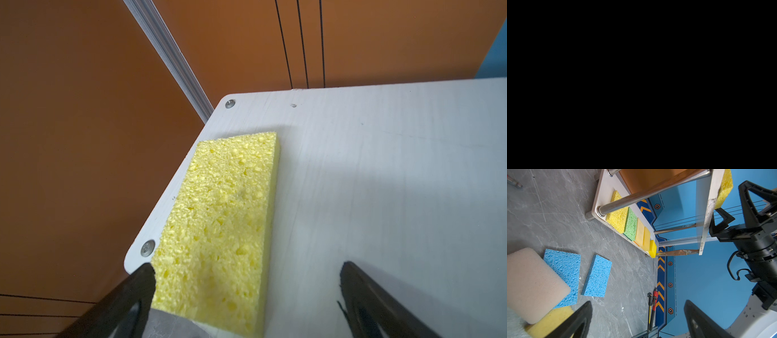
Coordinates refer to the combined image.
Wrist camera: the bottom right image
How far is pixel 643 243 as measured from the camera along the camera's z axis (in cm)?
48.2

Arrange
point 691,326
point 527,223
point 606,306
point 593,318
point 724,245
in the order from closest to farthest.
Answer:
point 691,326 → point 527,223 → point 593,318 → point 606,306 → point 724,245

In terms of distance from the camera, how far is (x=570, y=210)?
0.273 m

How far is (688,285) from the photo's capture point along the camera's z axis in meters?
0.814

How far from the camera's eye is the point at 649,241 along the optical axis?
534mm

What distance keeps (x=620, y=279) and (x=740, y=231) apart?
1.376ft

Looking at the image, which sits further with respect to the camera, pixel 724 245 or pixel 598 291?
pixel 724 245

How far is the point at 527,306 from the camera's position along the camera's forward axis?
157 millimetres

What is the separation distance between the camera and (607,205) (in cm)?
25.9

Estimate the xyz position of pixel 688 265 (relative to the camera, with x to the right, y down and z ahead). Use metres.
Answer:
(0.465, 0.116, 0.876)

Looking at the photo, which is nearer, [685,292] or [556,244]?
[556,244]

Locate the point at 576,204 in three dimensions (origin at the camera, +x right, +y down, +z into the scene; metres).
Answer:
(-0.190, -0.135, 0.289)

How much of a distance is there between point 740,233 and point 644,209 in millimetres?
601

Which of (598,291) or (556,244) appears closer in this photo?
(556,244)

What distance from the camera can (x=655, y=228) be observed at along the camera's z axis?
0.904 metres

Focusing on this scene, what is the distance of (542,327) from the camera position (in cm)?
19.2

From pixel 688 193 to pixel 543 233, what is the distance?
0.699 meters

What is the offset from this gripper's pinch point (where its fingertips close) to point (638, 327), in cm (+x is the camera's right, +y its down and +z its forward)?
(0.0, 34.7, 44.1)

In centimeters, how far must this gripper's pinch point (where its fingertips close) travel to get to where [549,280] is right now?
19.5

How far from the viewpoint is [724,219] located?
275 mm

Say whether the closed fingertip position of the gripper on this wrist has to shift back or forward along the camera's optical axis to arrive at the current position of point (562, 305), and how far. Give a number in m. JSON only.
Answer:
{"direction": "forward", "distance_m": 0.116}

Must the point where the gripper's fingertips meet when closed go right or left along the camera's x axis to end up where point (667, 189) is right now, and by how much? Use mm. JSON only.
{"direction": "right", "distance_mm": 58}

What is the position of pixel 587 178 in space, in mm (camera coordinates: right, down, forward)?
(-177, -242, 331)

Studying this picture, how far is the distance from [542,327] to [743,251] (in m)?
0.467

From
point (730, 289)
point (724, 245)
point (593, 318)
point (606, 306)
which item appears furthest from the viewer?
point (724, 245)

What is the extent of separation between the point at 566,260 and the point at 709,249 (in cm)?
101.6

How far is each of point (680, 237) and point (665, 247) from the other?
0.589 ft
